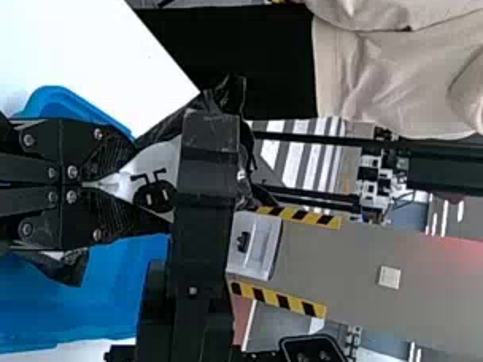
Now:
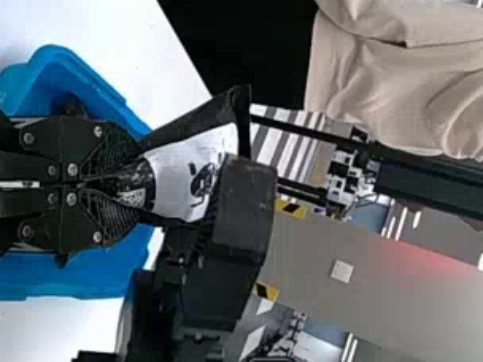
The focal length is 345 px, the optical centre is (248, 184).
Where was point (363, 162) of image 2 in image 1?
[391, 162]
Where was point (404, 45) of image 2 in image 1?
[409, 29]
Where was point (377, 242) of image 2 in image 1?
[421, 241]
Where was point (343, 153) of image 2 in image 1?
[370, 156]
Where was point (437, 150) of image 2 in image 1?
[470, 130]
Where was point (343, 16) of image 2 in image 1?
[340, 16]
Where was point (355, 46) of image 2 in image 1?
[358, 43]
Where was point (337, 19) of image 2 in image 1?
[335, 20]
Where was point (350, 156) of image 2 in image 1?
[377, 158]
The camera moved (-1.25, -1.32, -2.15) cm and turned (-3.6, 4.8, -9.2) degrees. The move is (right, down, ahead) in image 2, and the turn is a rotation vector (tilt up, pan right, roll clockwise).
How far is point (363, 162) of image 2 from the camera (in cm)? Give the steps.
Match in image 1: (391, 162)
Lens distortion: small
With the camera's turn undone = (391, 162) rotated by (3.6, -4.8, 9.2) degrees = (362, 162)
Shift in x = 362 − 363 = -1 px, too small to triangulate
Estimated depth ≈ 831.3 cm
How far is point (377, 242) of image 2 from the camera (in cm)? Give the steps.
Match in image 1: (421, 241)
Lens distortion: small
With the camera's turn undone = (421, 241) rotated by (3.6, -4.8, 9.2) degrees = (376, 241)
Shift in x = 376 − 377 = -1 px, too small to triangulate
Estimated depth ≈ 241.3 cm
